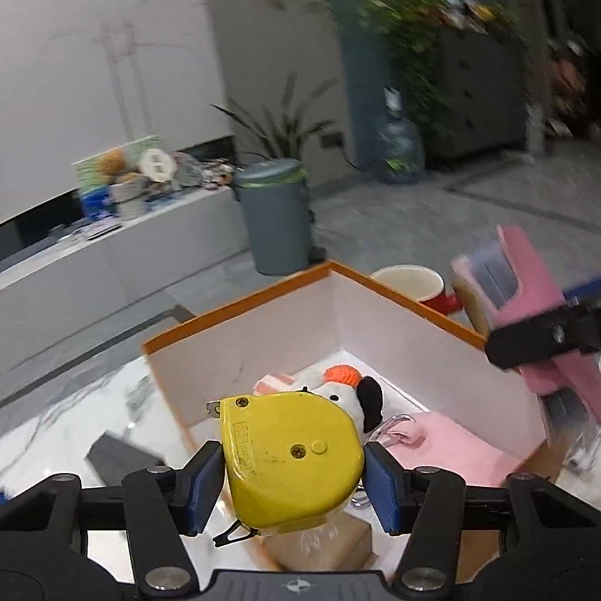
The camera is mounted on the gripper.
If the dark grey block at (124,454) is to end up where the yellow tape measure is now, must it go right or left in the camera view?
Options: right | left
right
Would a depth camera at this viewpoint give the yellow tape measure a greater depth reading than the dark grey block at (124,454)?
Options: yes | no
no
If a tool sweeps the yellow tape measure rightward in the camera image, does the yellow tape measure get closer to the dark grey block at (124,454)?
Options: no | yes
no
